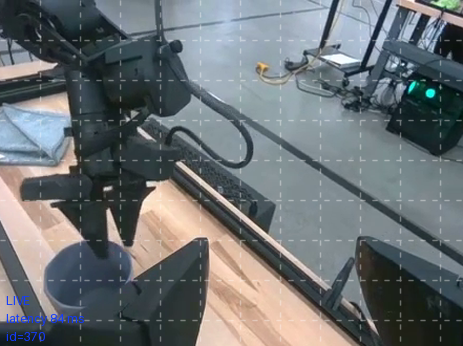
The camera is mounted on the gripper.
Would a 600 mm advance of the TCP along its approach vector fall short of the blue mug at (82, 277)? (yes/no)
no
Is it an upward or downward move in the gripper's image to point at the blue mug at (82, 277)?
down
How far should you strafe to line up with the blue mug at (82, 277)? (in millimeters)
left: 211 mm
